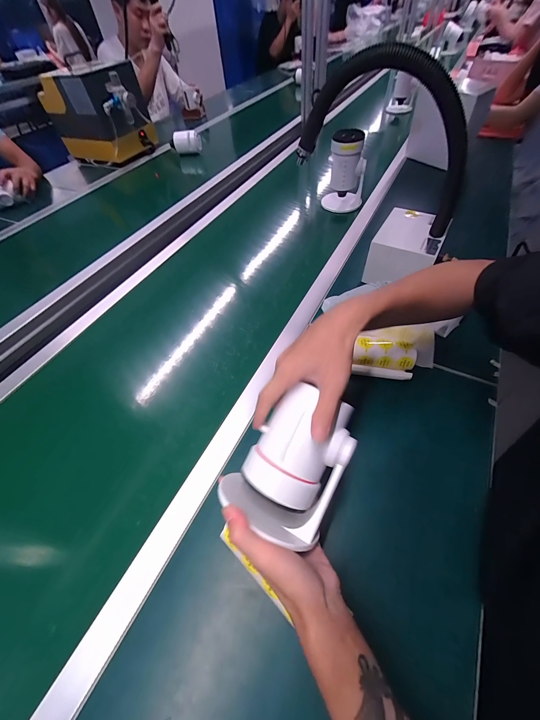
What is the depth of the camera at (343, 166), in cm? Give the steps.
Opposite edges: (349, 128), (340, 214)
True span ≈ 25.1 cm
Span in pixels = √((349 − 340)² + (214 − 128)²) = 86 px
Focal length ≈ 280 px
Distance = focal length × true span / span in pixels = 280 × 25.1 / 86 = 81.7 cm
